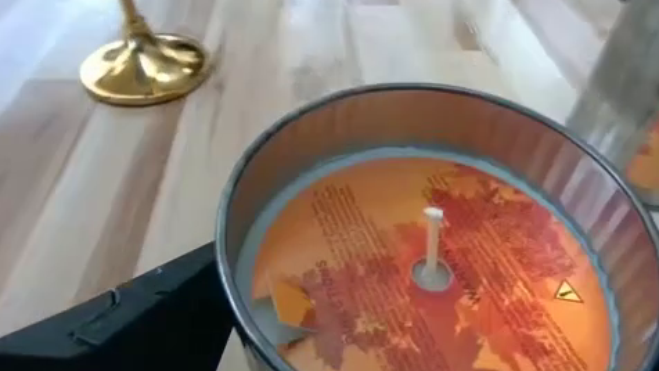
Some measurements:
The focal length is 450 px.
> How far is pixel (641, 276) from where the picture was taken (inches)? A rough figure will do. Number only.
3
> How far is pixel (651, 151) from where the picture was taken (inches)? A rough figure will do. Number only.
7
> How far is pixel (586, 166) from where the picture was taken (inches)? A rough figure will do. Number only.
4
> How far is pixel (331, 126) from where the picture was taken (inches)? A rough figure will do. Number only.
4
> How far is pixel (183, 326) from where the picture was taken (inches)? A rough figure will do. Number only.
3
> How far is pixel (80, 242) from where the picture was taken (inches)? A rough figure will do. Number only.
7
